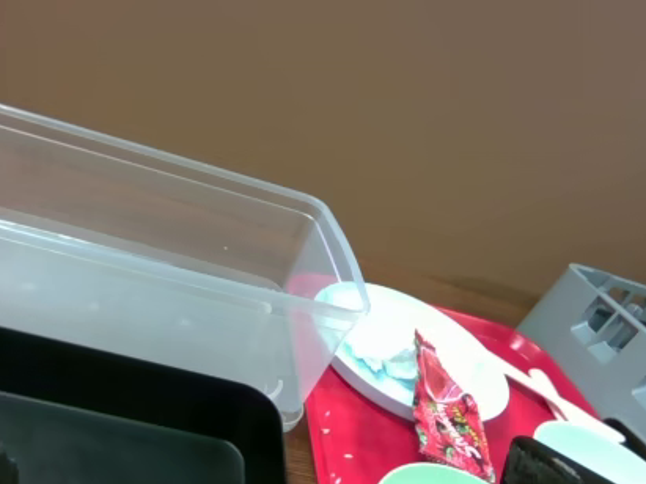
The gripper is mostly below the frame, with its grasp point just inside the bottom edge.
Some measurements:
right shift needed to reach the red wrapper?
yes

